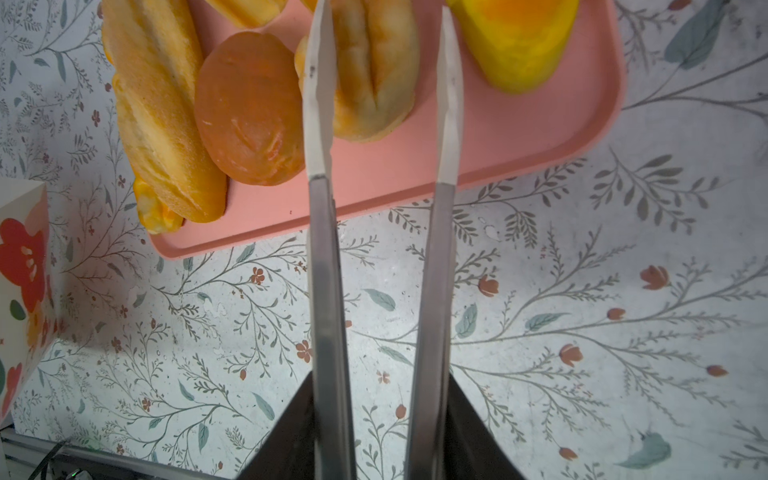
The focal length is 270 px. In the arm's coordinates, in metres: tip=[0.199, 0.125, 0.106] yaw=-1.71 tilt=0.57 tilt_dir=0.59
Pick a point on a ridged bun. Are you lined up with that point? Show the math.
Ridged bun: at (375, 71)
Going straight down, the gripper lands at: (378, 387)
Offset right in the picture ≈ -0.022 m
Offset up in the picture ≈ 0.126 m
Picture right, in the arm's axes = (cos(yaw), sin(yaw)) = (cos(-1.71), sin(-1.71)) = (-0.139, -0.990)
Picture up, in the arm's axes = (-sin(yaw), cos(yaw)) = (0.990, -0.139)
Move = offset right × picture right + offset up × picture up = -0.022 × (-0.139, -0.990) + 0.126 × (0.990, -0.139) = (0.128, 0.004) m
Goal = tip + move = (0.199, 0.125) + (0.128, 0.004) = (0.327, 0.129) m
Length of the move = √(0.128² + 0.004²) = 0.128 m
Lined up (within 0.02 m)? 0.128 ≥ 0.02, so no
